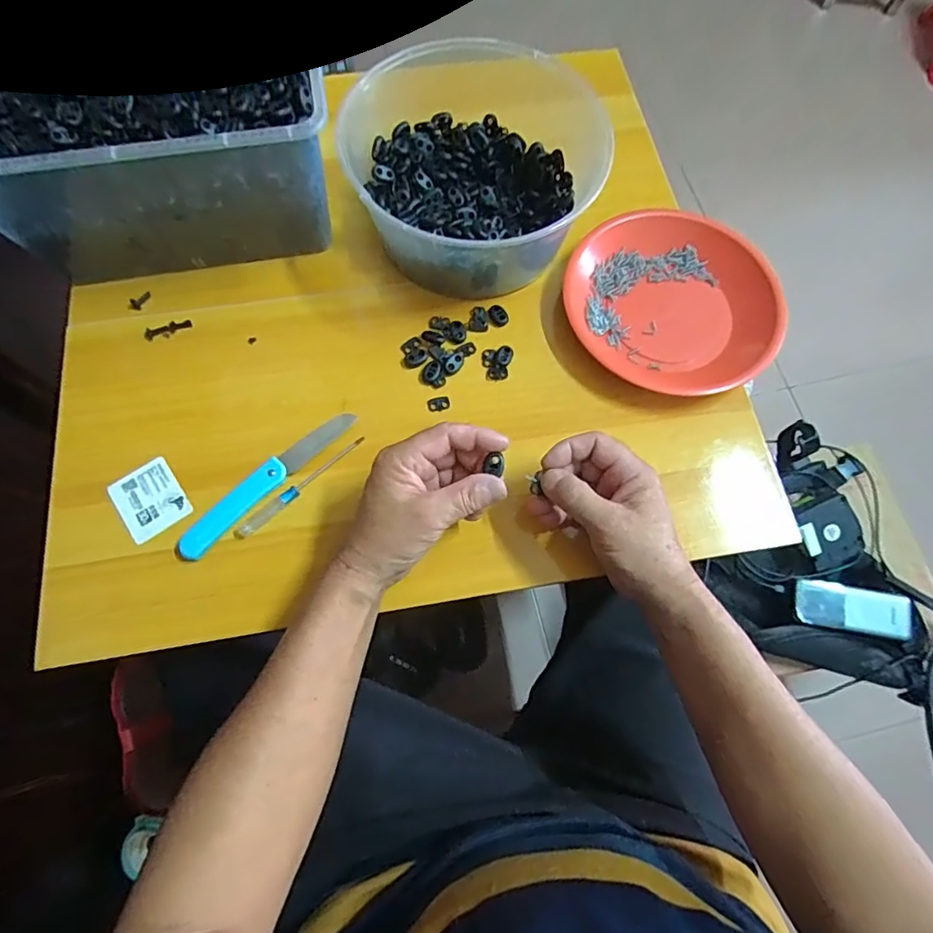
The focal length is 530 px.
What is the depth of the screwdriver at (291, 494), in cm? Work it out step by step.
Edge pixels: (236, 537), (362, 436)
True span across the view: about 13.2 cm
Span in pixels = sqrt((362 - 236)^2 + (537 - 436)^2) = 161 px
Distance from the camera = focal length * true span / span in pixels = 530 * 13.2 / 161 = 43.5 cm
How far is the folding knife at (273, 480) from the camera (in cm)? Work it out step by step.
Edge pixels: (178, 557), (344, 413)
True span across the view: about 17.7 cm
Span in pixels = sqrt((344 - 178)^2 + (557 - 413)^2) = 220 px
Distance from the camera = focal length * true span / span in pixels = 530 * 17.7 / 220 = 42.6 cm
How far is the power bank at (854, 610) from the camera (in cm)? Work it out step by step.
Edge pixels: (794, 599), (912, 619)
True span across the view: about 14.2 cm
Span in pixels = sqrt((912 - 794)^2 + (619 - 599)^2) = 120 px
Distance from the camera = focal length * true span / span in pixels = 530 * 14.2 / 120 = 62.7 cm
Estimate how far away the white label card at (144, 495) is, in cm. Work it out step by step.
Edge pixels: (120, 518), (179, 482)
True span across the view: about 5.6 cm
Span in pixels = sqrt((179 - 120)^2 + (518 - 482)^2) = 69 px
Distance from the camera = focal length * true span / span in pixels = 530 * 5.6 / 69 = 43.0 cm
